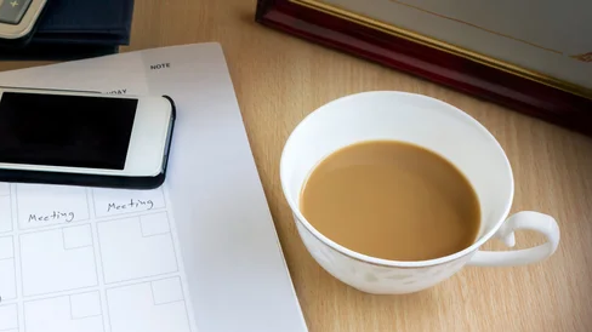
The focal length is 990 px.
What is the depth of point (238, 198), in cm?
49.7
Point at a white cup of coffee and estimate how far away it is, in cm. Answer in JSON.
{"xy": [443, 144], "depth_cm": 47.3}
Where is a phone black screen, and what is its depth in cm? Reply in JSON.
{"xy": [61, 131], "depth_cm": 51.3}
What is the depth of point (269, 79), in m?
0.55
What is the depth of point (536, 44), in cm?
49.3
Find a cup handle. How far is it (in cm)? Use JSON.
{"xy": [510, 240], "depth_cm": 43.6}
